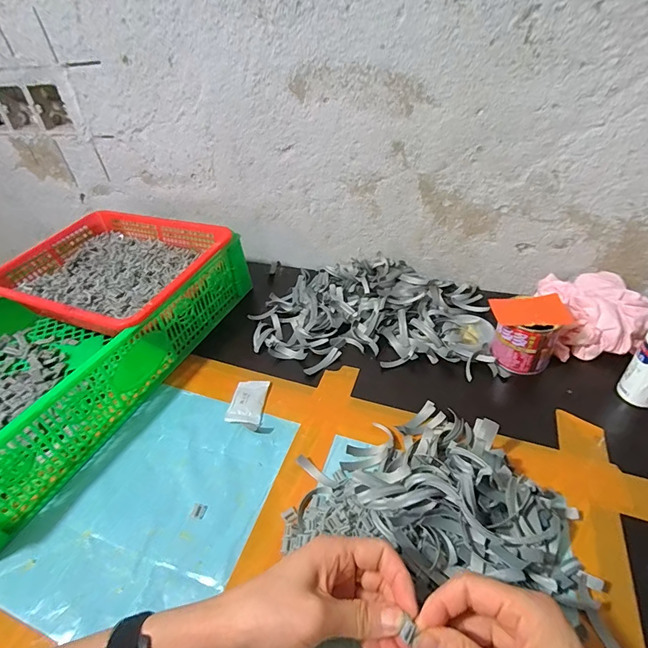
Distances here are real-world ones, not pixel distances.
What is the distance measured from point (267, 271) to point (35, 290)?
350 millimetres

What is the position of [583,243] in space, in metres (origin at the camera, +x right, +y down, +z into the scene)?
(0.341, -0.106, 0.518)

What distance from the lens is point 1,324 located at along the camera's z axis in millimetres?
565

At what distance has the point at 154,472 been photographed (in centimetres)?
41.3

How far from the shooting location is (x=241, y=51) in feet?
1.692

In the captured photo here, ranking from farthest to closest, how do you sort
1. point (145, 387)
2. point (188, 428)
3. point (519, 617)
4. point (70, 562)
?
point (145, 387), point (188, 428), point (70, 562), point (519, 617)

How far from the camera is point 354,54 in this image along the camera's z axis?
0.474 metres

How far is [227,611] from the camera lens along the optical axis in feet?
0.820

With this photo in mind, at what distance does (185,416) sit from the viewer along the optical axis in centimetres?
46.5

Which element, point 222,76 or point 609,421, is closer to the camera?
point 609,421

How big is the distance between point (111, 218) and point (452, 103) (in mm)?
569

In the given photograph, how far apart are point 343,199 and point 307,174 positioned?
0.067m

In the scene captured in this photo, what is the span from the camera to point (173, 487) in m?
0.399

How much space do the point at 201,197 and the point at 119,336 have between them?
346 millimetres

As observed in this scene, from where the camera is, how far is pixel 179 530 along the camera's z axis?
362mm

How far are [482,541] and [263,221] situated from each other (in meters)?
0.555

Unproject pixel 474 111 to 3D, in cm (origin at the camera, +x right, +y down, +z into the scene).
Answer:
(17.9, -25.3, 46.8)

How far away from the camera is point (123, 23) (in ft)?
1.781

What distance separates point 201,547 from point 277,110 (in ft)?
1.765

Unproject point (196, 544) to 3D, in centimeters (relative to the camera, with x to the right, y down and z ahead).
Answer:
(-11.4, 19.7, 35.2)

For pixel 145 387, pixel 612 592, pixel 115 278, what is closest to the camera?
pixel 612 592

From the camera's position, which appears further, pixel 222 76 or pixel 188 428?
pixel 222 76
